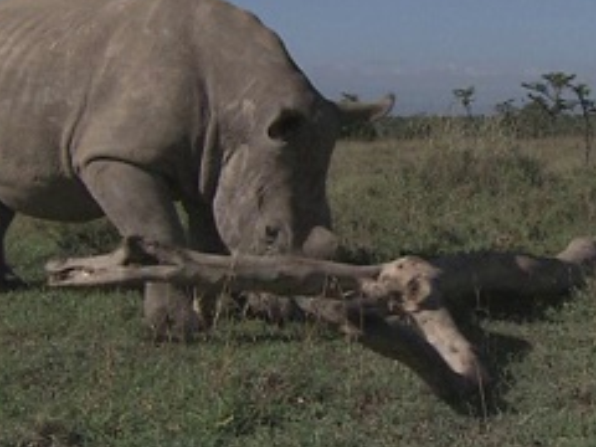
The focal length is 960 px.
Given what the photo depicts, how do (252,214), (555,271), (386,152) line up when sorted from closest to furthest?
1. (252,214)
2. (555,271)
3. (386,152)

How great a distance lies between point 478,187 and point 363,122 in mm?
5718

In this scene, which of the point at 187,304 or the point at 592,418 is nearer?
the point at 592,418

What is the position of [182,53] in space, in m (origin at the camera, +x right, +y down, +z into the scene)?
(-0.72, -1.08, 6.15)

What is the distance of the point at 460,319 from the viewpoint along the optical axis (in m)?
6.18

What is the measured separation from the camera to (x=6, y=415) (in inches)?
186

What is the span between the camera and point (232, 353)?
217 inches

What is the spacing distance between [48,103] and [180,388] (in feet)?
8.34

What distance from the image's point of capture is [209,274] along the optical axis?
456 cm

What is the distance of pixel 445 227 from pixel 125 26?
4.21m

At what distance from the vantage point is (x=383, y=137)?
120 ft

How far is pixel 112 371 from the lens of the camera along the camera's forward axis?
525 cm

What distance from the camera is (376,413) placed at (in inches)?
183

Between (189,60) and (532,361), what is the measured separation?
2.81 m

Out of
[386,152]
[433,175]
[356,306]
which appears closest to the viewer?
[356,306]

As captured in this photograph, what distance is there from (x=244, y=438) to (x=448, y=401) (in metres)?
1.04

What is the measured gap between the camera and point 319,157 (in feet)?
19.0

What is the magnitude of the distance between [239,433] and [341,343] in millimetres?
1415

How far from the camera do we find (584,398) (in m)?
4.82

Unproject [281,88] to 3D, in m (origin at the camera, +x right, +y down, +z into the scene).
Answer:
(-0.09, -0.82, 5.85)

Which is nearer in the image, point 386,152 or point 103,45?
point 103,45

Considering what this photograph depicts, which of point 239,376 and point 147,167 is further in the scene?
point 147,167

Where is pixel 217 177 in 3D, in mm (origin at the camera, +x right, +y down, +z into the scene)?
(-489, -286, 6018)
